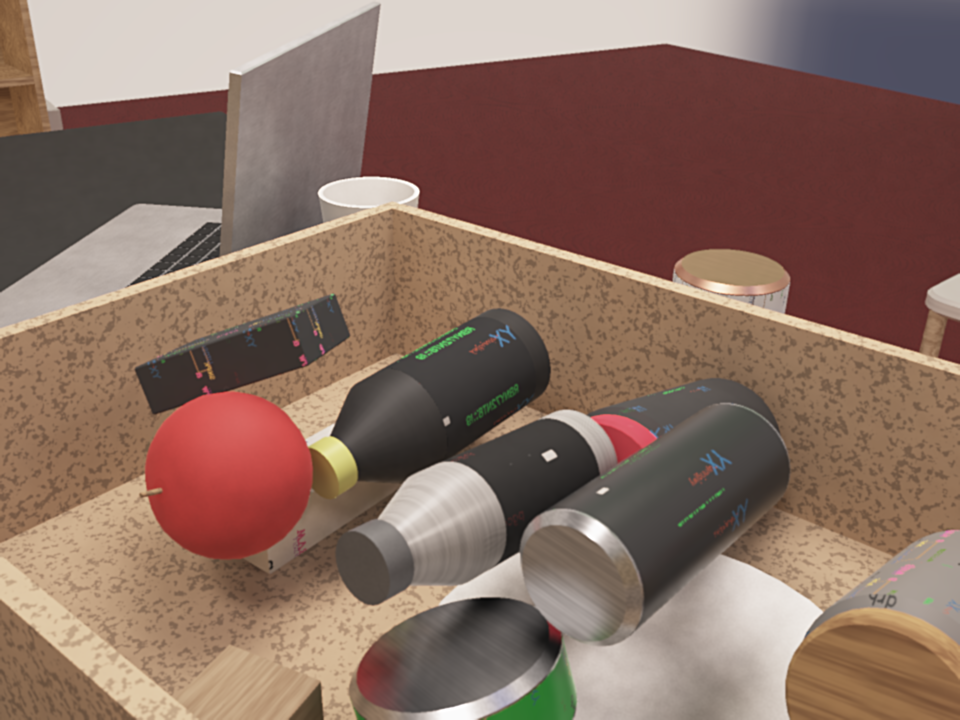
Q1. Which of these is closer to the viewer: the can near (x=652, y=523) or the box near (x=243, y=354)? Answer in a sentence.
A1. Out of the can near (x=652, y=523) and the box near (x=243, y=354), closest to the camera is the can.

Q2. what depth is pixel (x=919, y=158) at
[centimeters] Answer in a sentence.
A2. From where the picture was taken, pixel (x=919, y=158) is about 399 cm away.

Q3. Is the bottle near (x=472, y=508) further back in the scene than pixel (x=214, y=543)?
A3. No.

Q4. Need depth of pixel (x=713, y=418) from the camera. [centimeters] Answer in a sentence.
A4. Measured from the camera, pixel (x=713, y=418) is 42 cm away.

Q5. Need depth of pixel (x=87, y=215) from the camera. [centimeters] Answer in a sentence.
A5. In camera coordinates, pixel (x=87, y=215) has a depth of 105 cm.

